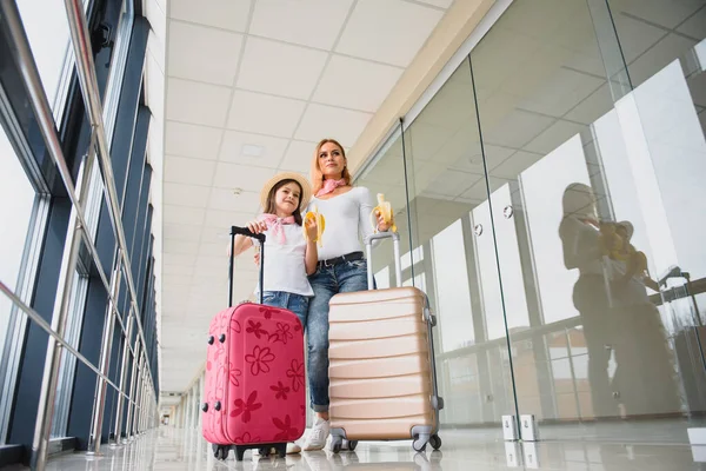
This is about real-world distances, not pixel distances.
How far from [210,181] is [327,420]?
12.9ft

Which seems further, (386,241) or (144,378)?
(144,378)

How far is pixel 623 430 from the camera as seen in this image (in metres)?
1.88

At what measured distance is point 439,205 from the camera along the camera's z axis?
3469 mm

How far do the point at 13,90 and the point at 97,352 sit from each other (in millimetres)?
1818

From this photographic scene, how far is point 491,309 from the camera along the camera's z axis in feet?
9.25

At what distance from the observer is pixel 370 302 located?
1834 millimetres

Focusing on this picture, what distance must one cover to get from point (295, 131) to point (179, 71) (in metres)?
1.15

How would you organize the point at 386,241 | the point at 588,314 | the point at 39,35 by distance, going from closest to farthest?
the point at 39,35 → the point at 588,314 → the point at 386,241

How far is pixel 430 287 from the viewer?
346 centimetres

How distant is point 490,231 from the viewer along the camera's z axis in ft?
9.44

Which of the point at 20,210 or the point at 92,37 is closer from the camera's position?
the point at 20,210

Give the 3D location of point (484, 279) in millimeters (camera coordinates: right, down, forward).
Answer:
(772, 260, 2906)

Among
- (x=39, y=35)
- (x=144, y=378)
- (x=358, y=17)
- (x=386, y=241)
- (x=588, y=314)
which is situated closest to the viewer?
(x=39, y=35)

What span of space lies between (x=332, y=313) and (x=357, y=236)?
0.39m

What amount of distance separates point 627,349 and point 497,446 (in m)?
0.63

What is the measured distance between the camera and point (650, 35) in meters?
1.94

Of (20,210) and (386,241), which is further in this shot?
(386,241)

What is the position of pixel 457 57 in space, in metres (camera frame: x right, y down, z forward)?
(0.73, -1.25, 3.46)

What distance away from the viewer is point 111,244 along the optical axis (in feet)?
9.73

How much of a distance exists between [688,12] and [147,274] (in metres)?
7.12

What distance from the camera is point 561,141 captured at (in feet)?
7.79

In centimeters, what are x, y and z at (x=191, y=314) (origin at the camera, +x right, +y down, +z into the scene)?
(-373, 183, 1139)
